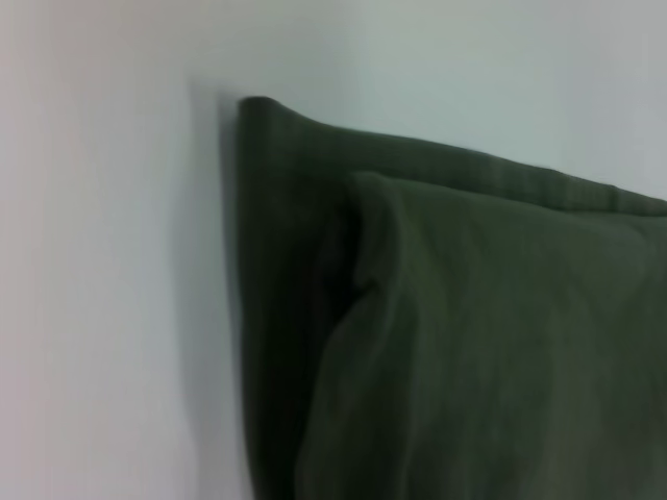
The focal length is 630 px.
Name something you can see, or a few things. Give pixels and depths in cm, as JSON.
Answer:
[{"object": "shirt", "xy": [459, 314], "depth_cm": 22.0}]

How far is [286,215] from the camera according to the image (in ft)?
0.633

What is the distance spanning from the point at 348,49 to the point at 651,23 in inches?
12.87

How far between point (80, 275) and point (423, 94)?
0.158m

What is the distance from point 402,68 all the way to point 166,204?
4.81 inches

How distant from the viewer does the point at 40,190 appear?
0.492 ft

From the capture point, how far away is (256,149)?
189mm

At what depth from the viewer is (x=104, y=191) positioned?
160mm

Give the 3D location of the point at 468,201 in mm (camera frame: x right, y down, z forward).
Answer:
(52, -19, 235)

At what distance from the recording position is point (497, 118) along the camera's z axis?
0.294 m

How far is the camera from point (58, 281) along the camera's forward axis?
0.493 ft

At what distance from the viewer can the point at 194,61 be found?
0.183m

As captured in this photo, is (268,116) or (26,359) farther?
(268,116)

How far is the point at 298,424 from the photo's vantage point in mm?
189

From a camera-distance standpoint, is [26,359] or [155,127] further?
[155,127]

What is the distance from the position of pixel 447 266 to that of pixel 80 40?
0.131 metres

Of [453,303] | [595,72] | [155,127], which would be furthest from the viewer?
[595,72]

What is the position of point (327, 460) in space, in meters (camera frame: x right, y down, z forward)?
(0.000, 0.059, 0.182)
